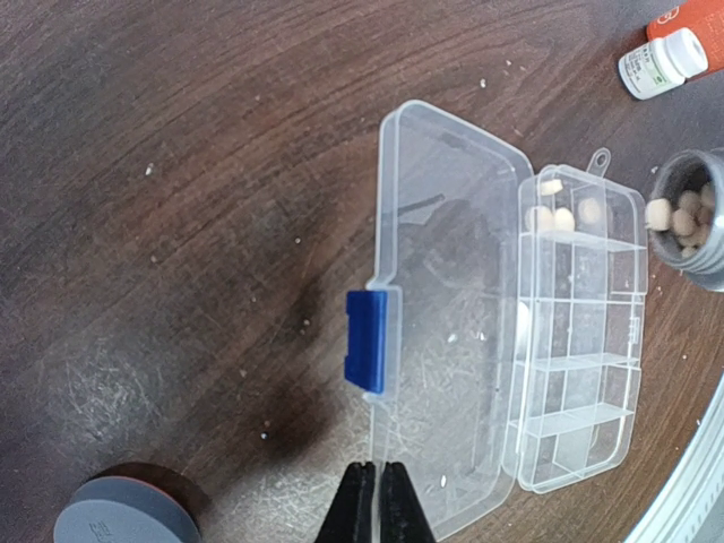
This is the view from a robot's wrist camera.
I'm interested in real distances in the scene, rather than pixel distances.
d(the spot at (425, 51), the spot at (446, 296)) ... 0.10 m
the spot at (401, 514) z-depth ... 0.07 m
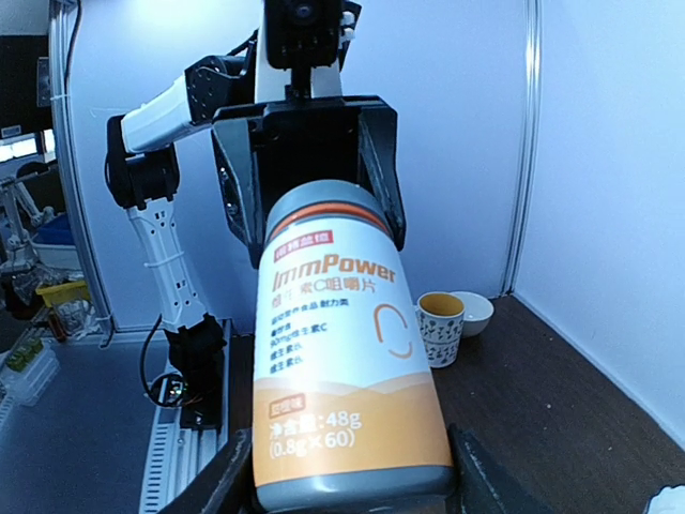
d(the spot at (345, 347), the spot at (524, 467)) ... 0.51 m
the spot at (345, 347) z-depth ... 0.08 m
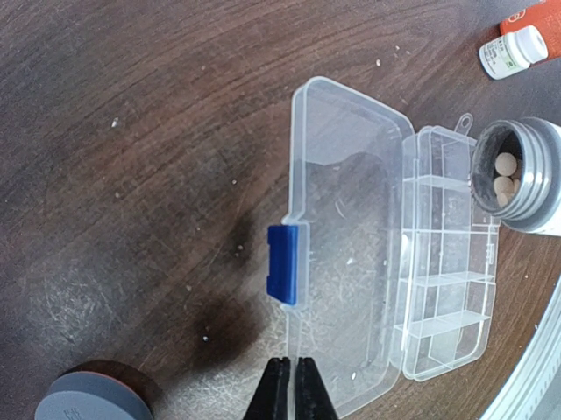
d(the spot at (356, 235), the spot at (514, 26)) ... 0.25 m
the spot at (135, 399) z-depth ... 0.09 m
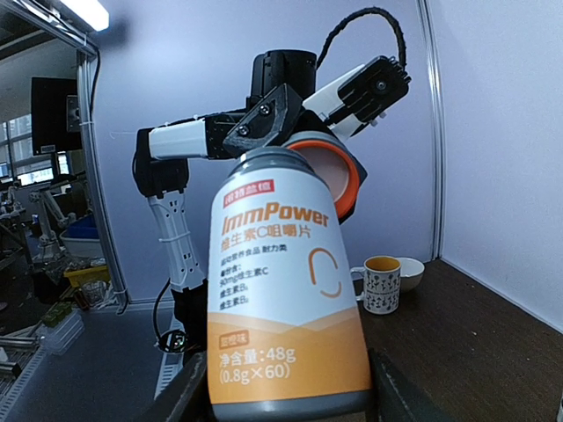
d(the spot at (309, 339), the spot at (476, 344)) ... 0.61 m
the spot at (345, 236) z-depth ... 0.87 m
